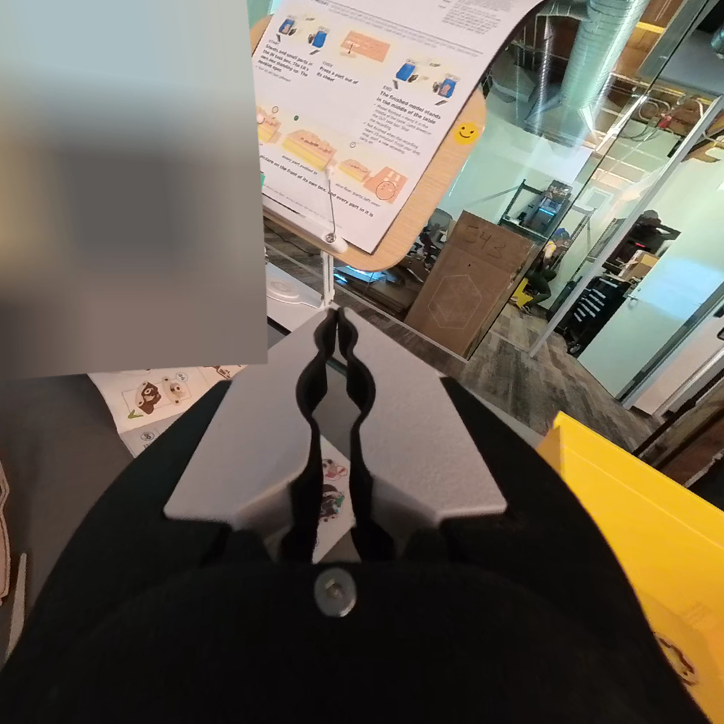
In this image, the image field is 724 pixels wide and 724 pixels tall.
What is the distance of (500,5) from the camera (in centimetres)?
38.3

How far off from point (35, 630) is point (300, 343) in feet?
0.257

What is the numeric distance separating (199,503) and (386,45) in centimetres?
51.5

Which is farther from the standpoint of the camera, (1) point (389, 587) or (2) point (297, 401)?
(2) point (297, 401)

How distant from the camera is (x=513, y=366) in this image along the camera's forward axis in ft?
10.759

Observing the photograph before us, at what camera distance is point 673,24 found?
87.85 inches

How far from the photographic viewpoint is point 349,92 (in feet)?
1.329

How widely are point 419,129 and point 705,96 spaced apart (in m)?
3.967

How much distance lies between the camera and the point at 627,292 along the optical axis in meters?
4.191

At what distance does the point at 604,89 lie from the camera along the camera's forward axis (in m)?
4.455

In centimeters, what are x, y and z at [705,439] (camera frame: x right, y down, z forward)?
(195.6, 43.1, 221.3)

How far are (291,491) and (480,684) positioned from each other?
1.55 inches

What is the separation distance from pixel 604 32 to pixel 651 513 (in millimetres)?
4727

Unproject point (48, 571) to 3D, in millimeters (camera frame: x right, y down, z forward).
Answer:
(-154, 101, 171)

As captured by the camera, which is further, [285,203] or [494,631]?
[285,203]

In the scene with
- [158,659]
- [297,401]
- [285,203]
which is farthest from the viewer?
[285,203]

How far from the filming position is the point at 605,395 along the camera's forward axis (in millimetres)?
3732

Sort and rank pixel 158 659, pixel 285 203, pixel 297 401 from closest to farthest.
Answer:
1. pixel 158 659
2. pixel 297 401
3. pixel 285 203

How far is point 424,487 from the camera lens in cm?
7.1

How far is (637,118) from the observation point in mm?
4355

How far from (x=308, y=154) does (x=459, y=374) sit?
2326mm

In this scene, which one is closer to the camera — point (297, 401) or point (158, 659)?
point (158, 659)

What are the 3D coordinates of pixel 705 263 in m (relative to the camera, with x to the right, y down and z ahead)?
(3.119, -0.921, 3.439)
